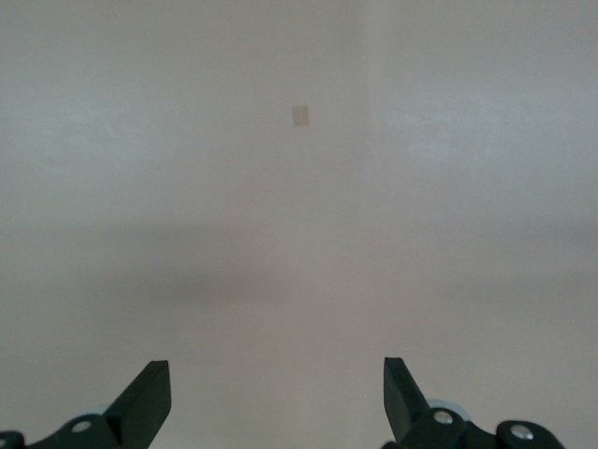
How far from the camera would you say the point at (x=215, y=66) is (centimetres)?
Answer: 52.9cm
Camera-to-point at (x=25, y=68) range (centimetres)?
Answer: 53.6cm
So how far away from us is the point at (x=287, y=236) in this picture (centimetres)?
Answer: 57.0cm
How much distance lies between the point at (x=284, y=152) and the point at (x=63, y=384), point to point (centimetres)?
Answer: 55.4cm
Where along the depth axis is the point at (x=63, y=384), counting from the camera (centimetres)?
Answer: 62.5cm
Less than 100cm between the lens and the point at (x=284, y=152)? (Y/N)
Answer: Y
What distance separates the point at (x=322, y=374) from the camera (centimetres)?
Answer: 61.0cm
